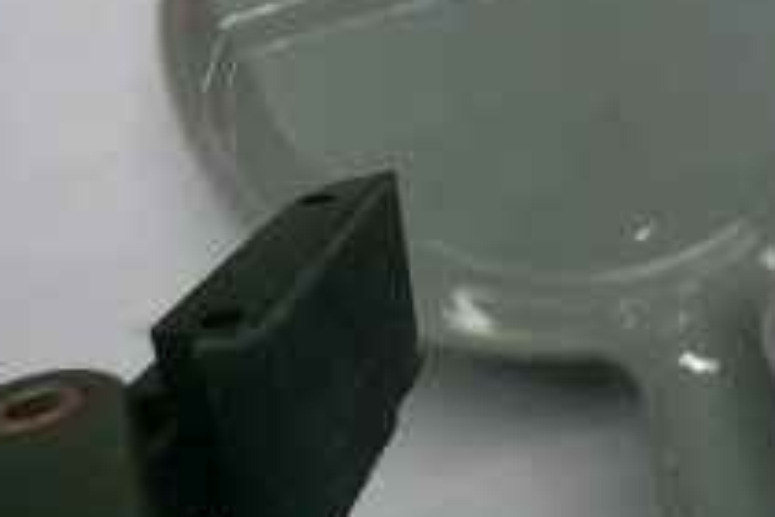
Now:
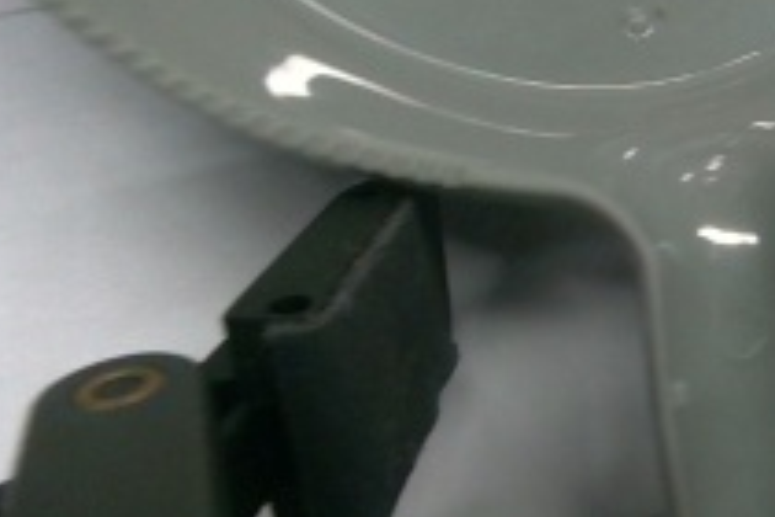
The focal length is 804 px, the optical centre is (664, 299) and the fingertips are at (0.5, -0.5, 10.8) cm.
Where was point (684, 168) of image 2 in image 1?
[665, 322]
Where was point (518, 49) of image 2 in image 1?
[553, 249]
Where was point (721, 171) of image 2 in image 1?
[688, 321]
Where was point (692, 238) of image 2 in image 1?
[675, 367]
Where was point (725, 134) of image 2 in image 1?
[689, 295]
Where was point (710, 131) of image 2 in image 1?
[680, 294]
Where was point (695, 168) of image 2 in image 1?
[672, 321]
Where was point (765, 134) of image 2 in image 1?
[713, 292]
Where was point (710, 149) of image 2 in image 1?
[680, 307]
